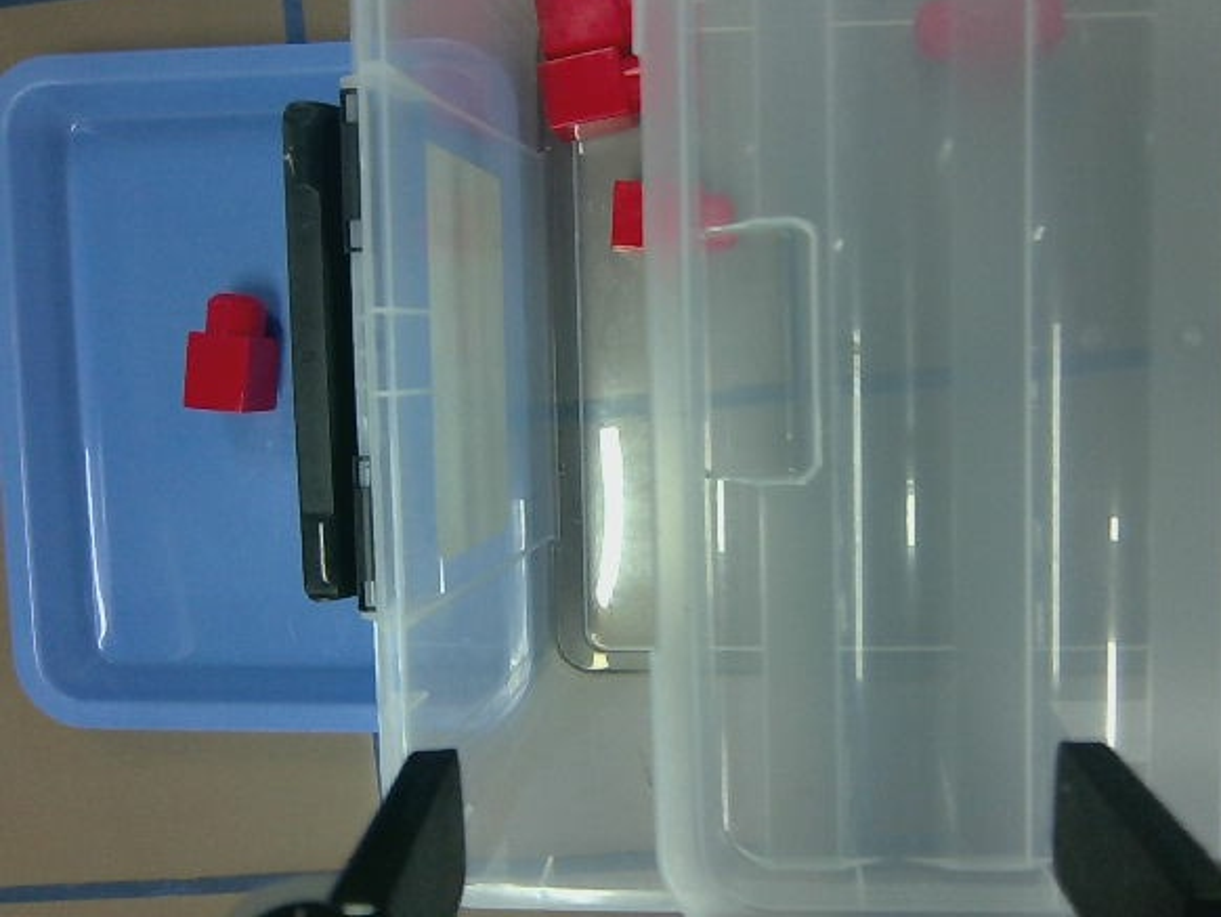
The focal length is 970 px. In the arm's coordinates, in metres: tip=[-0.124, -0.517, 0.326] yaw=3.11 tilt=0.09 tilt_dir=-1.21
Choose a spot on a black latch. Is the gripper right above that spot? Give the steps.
Black latch: at (319, 131)
Where the gripper would land: (731, 519)
Gap right in the picture ≈ -0.127 m
Gap up in the picture ≈ 0.145 m
Picture right, in the arm's axes = (cos(yaw), sin(yaw)) = (cos(3.11), sin(3.11)) = (-1.000, 0.032)
Picture up, in the arm's axes = (-sin(yaw), cos(yaw)) = (-0.032, -1.000)
Move = gap right * picture right + gap up * picture up = -0.127 * (-1.000, 0.032) + 0.145 * (-0.032, -1.000) = (0.122, -0.149) m
Target = tip + move = (-0.124, -0.517) + (0.122, -0.149) = (-0.002, -0.666) m
Distance to move = sqrt(0.122^2 + (-0.149)^2) = 0.193 m
Lined up (within 0.02 m)? 0.193 >= 0.02, so no
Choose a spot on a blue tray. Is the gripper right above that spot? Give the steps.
Blue tray: at (160, 611)
Where the gripper would land: (731, 519)
Gap right in the picture ≈ -0.289 m
Gap up in the picture ≈ -0.044 m
Picture right, in the arm's axes = (cos(yaw), sin(yaw)) = (cos(3.11), sin(3.11)) = (-1.000, 0.032)
Picture up, in the arm's axes = (-sin(yaw), cos(yaw)) = (-0.032, -1.000)
Move = gap right * picture right + gap up * picture up = -0.289 * (-1.000, 0.032) + (-0.044) * (-0.032, -1.000) = (0.290, 0.035) m
Target = tip + move = (-0.124, -0.517) + (0.290, 0.035) = (0.166, -0.482) m
Distance to move = sqrt(0.290^2 + 0.035^2) = 0.292 m
Lined up (within 0.02 m)? 0.292 >= 0.02, so no
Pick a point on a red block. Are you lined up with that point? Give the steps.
Red block: at (231, 359)
Where the gripper would land: (731, 519)
Gap right in the picture ≈ -0.238 m
Gap up in the picture ≈ 0.082 m
Picture right, in the arm's axes = (cos(yaw), sin(yaw)) = (cos(3.11), sin(3.11)) = (-1.000, 0.032)
Picture up, in the arm's axes = (-sin(yaw), cos(yaw)) = (-0.032, -1.000)
Move = gap right * picture right + gap up * picture up = -0.238 * (-1.000, 0.032) + 0.082 * (-0.032, -1.000) = (0.235, -0.090) m
Target = tip + move = (-0.124, -0.517) + (0.235, -0.090) = (0.111, -0.607) m
Distance to move = sqrt(0.235^2 + (-0.090)^2) = 0.252 m
Lined up (within 0.02 m)? 0.252 >= 0.02, so no
